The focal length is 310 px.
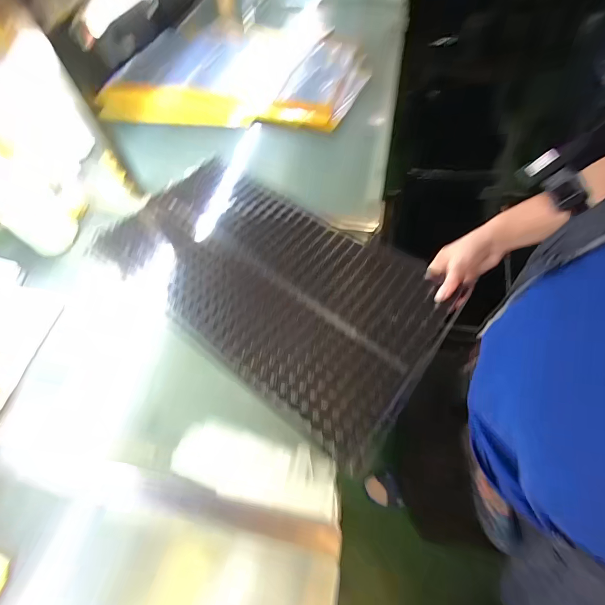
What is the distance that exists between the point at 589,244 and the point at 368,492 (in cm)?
105.3

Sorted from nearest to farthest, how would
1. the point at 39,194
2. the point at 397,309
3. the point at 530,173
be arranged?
the point at 530,173 → the point at 397,309 → the point at 39,194

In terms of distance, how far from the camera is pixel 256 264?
56.2 centimetres

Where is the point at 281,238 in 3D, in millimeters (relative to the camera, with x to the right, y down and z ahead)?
(-41, -124, 607)

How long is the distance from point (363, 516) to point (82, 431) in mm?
1040

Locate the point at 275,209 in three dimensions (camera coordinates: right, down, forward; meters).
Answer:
(-0.055, -0.192, 0.650)

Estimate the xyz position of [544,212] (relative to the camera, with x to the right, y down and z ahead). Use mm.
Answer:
(305, -113, 398)

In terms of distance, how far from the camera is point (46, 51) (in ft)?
1.508

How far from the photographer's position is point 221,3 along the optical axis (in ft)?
3.821

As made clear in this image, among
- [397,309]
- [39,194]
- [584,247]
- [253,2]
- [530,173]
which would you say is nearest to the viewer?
[584,247]

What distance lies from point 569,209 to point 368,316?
0.284m

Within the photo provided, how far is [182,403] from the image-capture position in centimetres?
56.2

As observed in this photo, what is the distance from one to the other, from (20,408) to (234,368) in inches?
13.15

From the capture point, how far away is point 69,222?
2.022ft

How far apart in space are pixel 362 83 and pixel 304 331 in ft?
2.370

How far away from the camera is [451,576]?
3.349ft

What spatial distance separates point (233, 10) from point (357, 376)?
154.7 cm

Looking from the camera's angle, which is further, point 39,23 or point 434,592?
point 434,592

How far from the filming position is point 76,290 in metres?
0.580

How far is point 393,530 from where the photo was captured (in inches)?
43.82

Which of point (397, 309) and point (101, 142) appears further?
point (101, 142)

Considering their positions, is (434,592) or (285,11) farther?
(285,11)

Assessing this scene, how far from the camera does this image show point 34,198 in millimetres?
560
